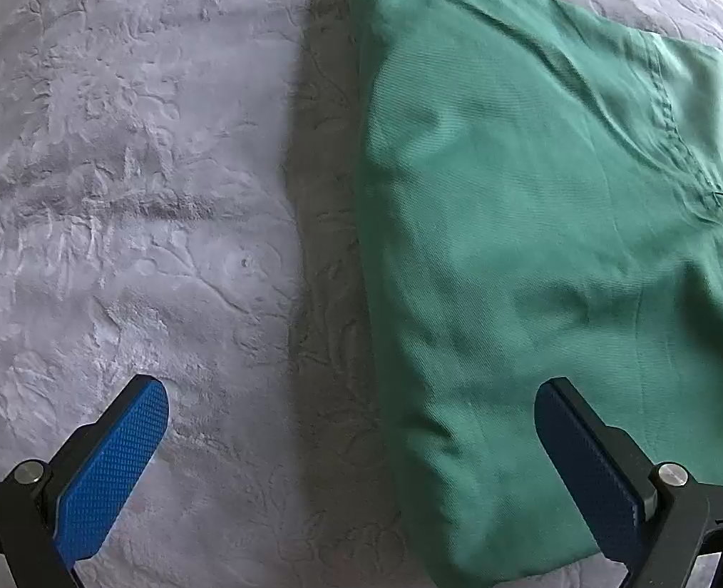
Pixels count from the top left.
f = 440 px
Input: Estimate the distance between the camera and the spot at 142,337.
Output: 22.2 centimetres
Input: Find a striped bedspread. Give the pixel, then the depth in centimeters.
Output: not found
Input: What depth does the camera see the spot at 494,417 at?
Output: 16.1 centimetres
Input: Assess if the purple bedspread near 95,157 is at a larger distance from the camera than the spot at 391,188. Write 1 for yes and 0 for no.
Output: 1
